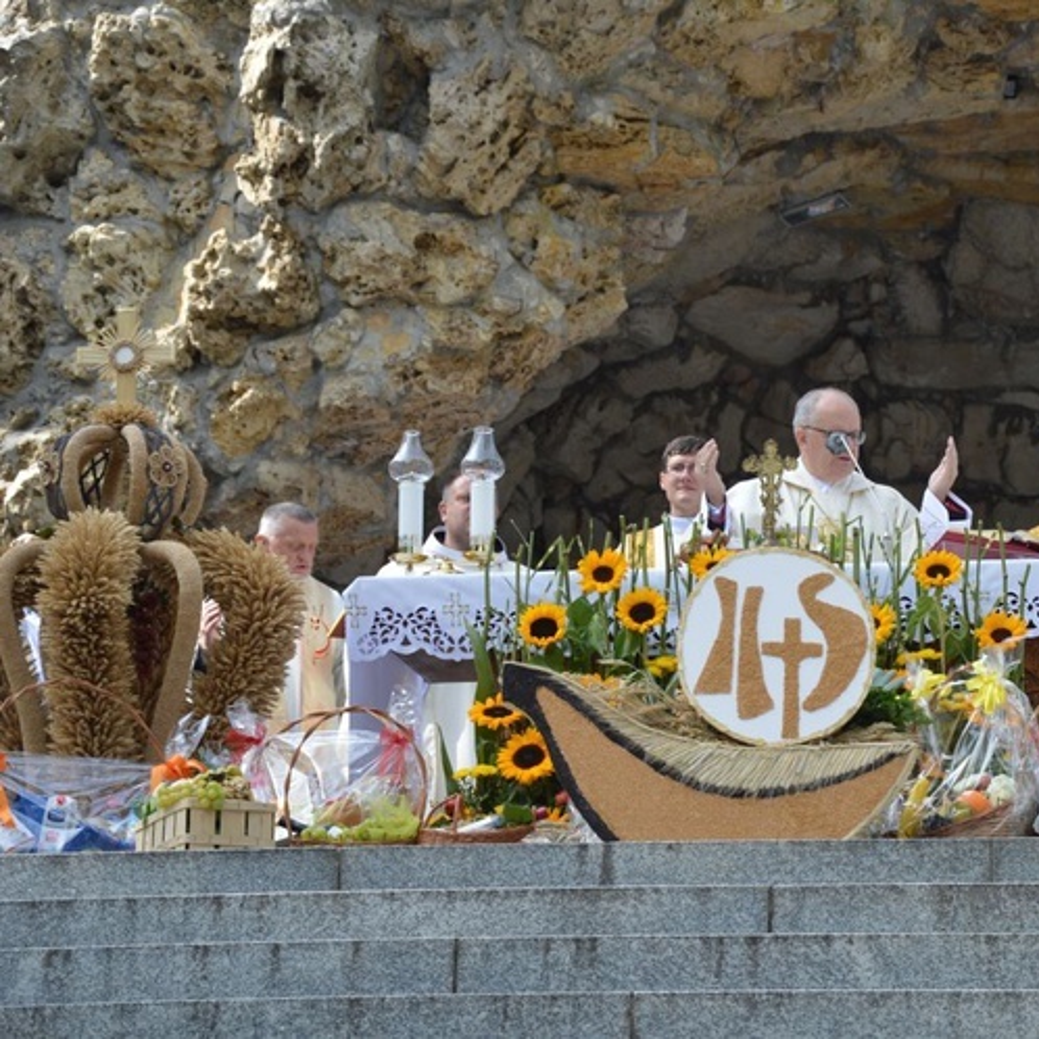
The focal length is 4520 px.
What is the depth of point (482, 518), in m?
13.395
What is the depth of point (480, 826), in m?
11.453
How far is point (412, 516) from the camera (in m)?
13.583
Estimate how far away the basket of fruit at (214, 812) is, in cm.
1103.9
